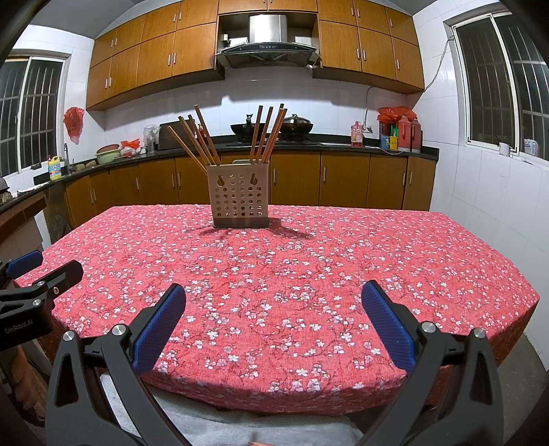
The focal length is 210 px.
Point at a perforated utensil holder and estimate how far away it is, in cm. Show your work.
Location: (239, 188)
Opposite edges: (209, 195), (268, 195)
Size in the image = 268 − 209 = 59 px
True size ≈ 12.7 cm
Distance = focal length × true size / size in the image = 210 × 12.7 / 59 = 45.2 cm
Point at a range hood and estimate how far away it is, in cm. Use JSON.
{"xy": [269, 47], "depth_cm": 126.7}
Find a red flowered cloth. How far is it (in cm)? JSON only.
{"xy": [275, 330], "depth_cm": 21.4}
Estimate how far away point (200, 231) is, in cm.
45.1
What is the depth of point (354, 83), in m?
1.73
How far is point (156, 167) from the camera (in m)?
1.50
